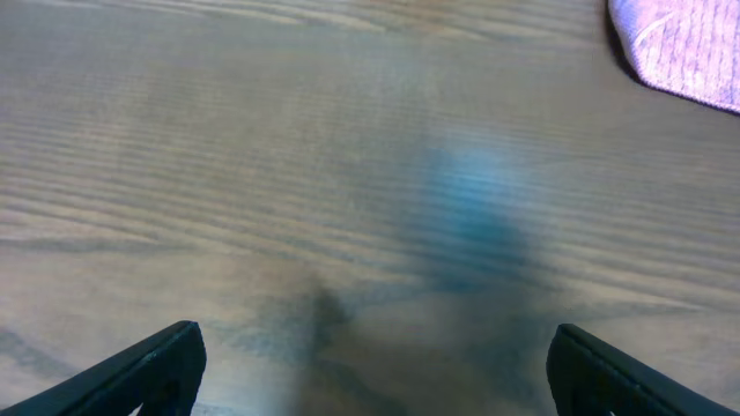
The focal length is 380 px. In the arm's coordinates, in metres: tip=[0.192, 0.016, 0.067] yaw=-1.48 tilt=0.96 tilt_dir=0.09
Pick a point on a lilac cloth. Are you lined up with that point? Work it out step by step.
Lilac cloth: pixel (679, 35)
Where the gripper would land if it went straight down: (369, 372)
Offset right in the image ~ 0.217 m
Offset up in the image ~ 0.219 m
Image right, in the arm's axes = (cos(yaw), sin(yaw)) = (cos(-1.48), sin(-1.48)) = (0.091, -0.996)
Image up, in the arm's axes = (-sin(yaw), cos(yaw)) = (0.996, 0.091)
Move = offset right * image right + offset up * image up = 0.217 * (0.091, -0.996) + 0.219 * (0.996, 0.091) = (0.238, -0.196) m
Goal = tip + move = (0.192, 0.016) + (0.238, -0.196) = (0.430, -0.180) m
Distance to move = sqrt(0.238**2 + (-0.196)**2) = 0.308 m
Lined up (within 0.02 m)? 0.308 >= 0.02, so no
